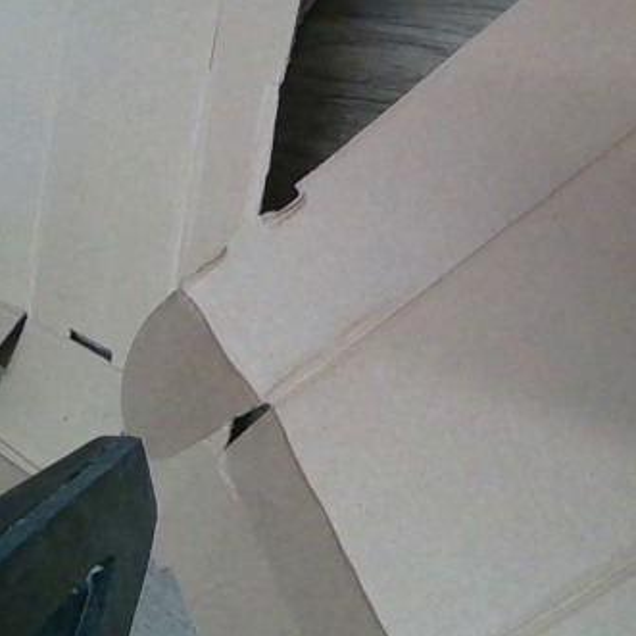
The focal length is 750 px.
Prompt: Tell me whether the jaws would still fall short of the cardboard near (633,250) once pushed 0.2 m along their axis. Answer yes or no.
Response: no

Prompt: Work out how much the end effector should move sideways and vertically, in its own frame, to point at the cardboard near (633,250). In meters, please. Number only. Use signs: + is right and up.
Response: (+0.059, -0.033)

